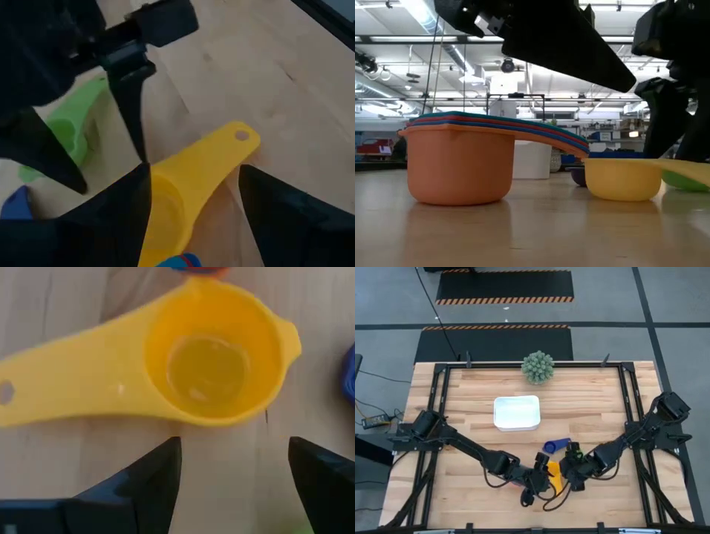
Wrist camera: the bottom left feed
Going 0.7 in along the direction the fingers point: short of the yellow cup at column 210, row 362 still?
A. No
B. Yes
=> B.
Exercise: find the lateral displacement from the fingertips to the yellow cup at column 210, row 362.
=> left 1.4 cm
